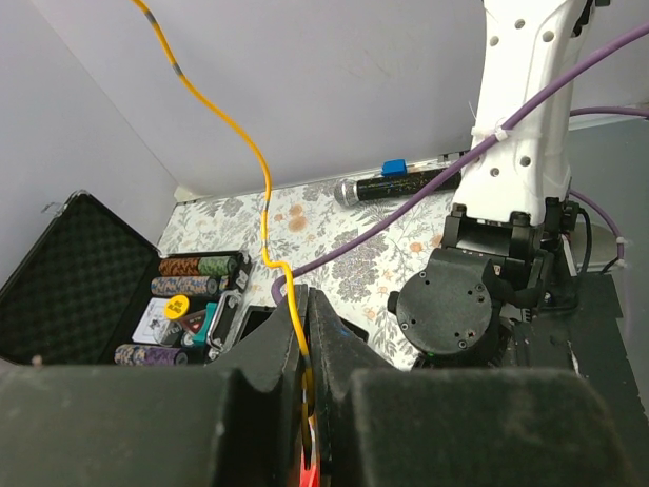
Comparing the point at <73, 469> and the point at <41, 311>, the more distant object is the point at <41, 311>.
As the crow flies, the point at <73, 469> to the point at <280, 139> is 86.6 cm.
Relative to the camera, the point at <280, 139> sits at a depth of 86.0 cm.
In this image, the depth of the point at <165, 231> is roughly 96.7 cm.
